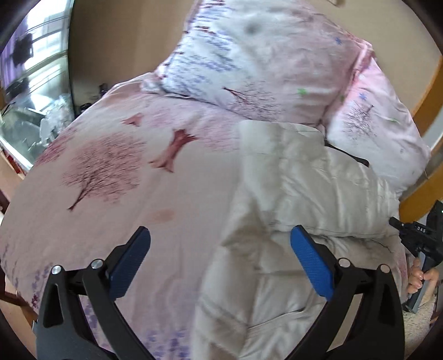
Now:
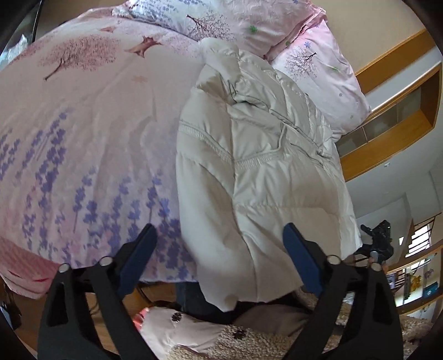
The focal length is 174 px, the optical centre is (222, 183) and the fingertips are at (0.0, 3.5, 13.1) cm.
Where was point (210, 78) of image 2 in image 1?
[241, 220]
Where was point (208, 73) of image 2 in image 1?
[241, 205]
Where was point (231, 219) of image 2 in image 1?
out of view
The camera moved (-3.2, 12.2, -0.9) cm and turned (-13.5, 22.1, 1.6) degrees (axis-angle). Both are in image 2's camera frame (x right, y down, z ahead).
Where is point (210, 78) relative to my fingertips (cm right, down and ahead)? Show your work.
In image 1: (241, 220)
Lens distortion: too large to triangulate
Depth ≈ 18.4 cm
Right of the camera ≈ -1.5 cm
Down from the camera ≈ -12.7 cm
From the fingertips = (right, down, depth) − fingertips = (-1.5, -12.7, 18.4) − (0.0, 3.5, 13.1) = (-1.5, -16.2, 5.3) cm
Between the fingers? no
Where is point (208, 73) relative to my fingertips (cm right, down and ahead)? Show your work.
In image 1: (241, 205)
Lens distortion: too large to triangulate
Depth ≈ 19.5 cm
Right of the camera ≈ -1.8 cm
Down from the camera ≈ -14.5 cm
From the fingertips = (right, down, depth) − fingertips = (-1.8, -14.5, 19.5) − (0.0, 3.5, 13.1) = (-1.8, -18.0, 6.4) cm
Between the fingers? no
